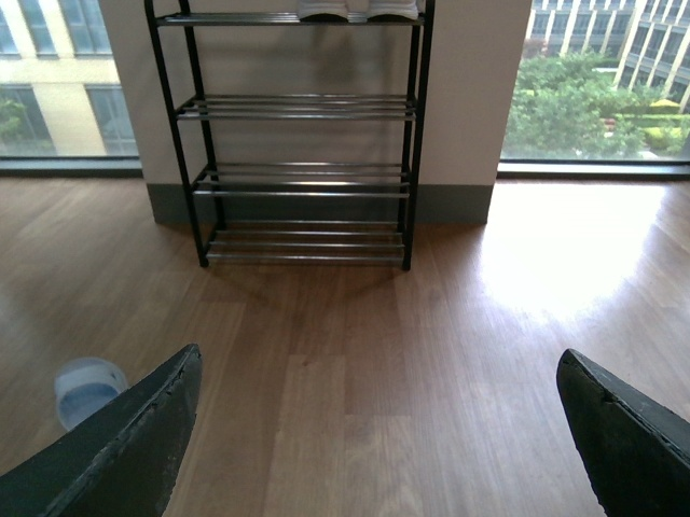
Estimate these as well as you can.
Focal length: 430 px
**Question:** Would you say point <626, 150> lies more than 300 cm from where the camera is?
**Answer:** no

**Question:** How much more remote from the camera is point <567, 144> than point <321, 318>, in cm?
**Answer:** 60.7 cm

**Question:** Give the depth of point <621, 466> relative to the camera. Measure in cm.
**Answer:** 7.8 cm

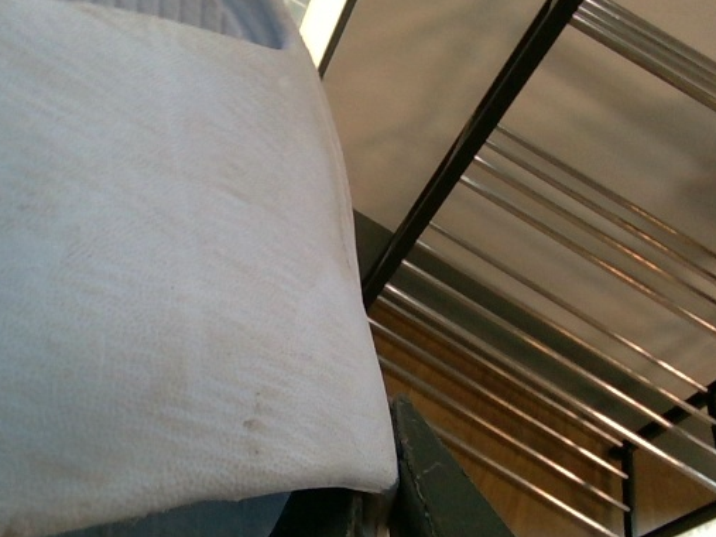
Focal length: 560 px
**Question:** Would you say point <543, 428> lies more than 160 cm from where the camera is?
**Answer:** no

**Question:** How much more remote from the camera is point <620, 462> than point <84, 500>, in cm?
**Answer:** 67.7 cm

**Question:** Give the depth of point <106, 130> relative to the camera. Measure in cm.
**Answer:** 6.5 cm

